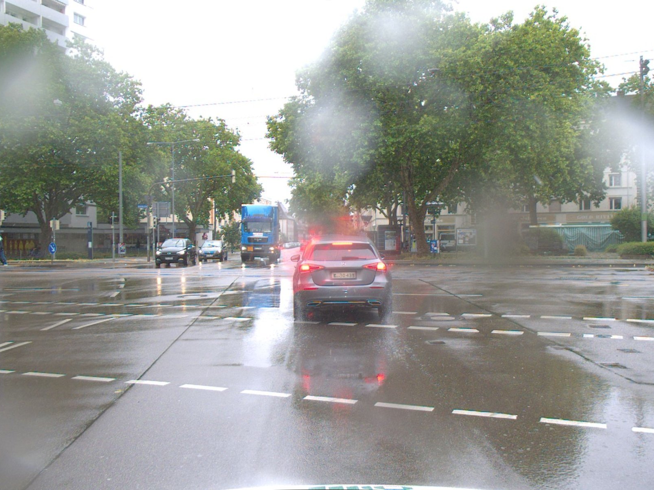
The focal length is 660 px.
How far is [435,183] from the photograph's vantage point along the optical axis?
56365mm

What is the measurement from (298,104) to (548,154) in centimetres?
1765

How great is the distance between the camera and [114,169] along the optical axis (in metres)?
61.3

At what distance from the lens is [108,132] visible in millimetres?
61693

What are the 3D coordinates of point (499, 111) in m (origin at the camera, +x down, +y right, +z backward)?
(-8.03, 10.85, -41.53)

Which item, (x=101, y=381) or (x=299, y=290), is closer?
(x=101, y=381)

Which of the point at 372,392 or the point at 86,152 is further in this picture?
the point at 86,152

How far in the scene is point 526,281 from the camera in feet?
63.4

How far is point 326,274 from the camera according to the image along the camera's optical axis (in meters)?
11.1

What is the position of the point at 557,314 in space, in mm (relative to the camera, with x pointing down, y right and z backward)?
(1202, 4154, -11925)

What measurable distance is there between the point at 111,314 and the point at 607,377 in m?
9.65

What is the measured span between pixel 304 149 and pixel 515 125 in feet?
51.0

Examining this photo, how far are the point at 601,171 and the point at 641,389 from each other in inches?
3028

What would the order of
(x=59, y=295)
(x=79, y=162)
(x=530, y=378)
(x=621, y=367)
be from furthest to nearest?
(x=79, y=162) → (x=59, y=295) → (x=621, y=367) → (x=530, y=378)

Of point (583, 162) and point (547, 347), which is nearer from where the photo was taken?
point (547, 347)

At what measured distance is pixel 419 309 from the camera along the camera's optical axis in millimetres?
11042

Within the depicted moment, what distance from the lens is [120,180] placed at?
192 ft

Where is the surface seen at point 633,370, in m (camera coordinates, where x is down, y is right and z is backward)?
(1.34, 3.41, -7.36)

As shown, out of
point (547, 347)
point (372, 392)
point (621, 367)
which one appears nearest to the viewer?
point (621, 367)

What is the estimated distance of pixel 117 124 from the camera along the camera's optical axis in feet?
200

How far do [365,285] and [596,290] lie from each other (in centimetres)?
734

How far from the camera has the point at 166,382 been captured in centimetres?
690

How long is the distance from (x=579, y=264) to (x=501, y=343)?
29.7 metres
